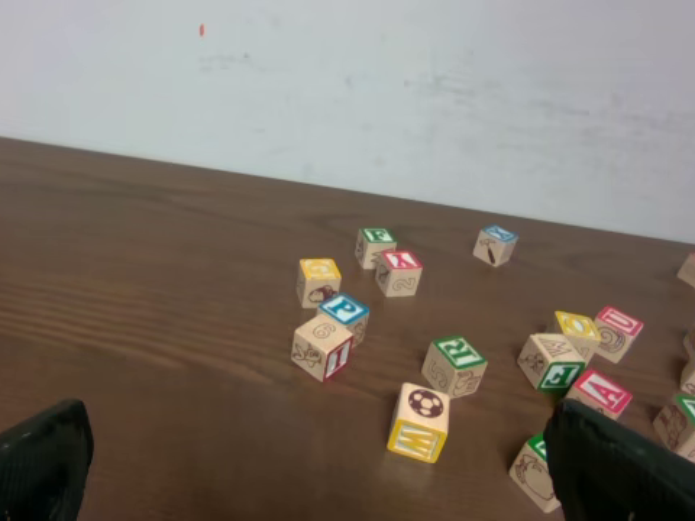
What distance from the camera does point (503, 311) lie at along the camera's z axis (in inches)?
17.20

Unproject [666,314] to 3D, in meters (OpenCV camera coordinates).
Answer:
(0.312, 0.053, 0.480)

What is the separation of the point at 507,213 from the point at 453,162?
0.336 ft

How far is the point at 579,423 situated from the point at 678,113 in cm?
62.0

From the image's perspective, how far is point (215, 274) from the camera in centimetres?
41.2

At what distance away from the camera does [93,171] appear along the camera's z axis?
55.2 centimetres

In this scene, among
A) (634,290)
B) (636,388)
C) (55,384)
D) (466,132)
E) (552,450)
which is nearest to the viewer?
(552,450)

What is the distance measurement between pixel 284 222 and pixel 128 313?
0.209 meters

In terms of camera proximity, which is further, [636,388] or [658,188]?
[658,188]

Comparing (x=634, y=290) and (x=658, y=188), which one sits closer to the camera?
(x=634, y=290)

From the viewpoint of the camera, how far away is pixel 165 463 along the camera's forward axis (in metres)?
0.254

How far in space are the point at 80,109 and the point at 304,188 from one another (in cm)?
30.7

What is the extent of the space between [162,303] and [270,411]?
13.6 centimetres

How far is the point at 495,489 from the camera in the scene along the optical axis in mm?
279

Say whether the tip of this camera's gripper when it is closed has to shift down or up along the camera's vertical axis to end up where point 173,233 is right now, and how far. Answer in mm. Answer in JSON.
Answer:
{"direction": "up", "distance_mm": 61}

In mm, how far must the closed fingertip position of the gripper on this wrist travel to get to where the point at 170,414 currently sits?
222

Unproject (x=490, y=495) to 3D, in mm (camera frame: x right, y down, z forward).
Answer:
(81, 135, 275)

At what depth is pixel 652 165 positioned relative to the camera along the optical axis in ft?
1.953

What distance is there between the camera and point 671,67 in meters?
0.540

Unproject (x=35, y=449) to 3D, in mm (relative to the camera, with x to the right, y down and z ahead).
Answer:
(-54, 33, 77)

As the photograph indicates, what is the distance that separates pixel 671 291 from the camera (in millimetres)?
522

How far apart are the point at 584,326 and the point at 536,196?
0.906ft

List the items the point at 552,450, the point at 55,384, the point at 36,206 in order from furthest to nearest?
the point at 36,206
the point at 55,384
the point at 552,450

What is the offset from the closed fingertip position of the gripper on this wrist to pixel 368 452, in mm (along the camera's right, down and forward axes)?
(20, 82, 190)

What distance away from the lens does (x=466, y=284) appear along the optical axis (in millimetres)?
466

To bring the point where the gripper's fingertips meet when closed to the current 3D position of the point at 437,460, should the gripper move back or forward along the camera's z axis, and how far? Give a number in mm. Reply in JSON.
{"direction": "forward", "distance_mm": 194}

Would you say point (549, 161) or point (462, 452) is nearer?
point (462, 452)
